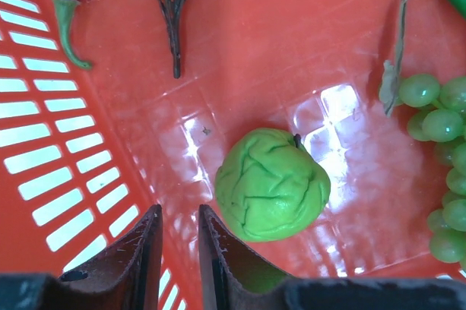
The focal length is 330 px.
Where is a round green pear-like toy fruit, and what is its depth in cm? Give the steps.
Position in the image: (273, 182)
Endpoints: (235, 144), (300, 230)
Size in the image = sqrt((300 - 235)^2 + (230 - 144)^2) = 108 px
Real size ≈ 6.2 cm
Distance = focal length * real size / size in the image = 330 * 6.2 / 108 = 18.9 cm
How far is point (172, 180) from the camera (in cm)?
25.9
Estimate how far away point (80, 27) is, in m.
0.249
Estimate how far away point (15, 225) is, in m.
0.156
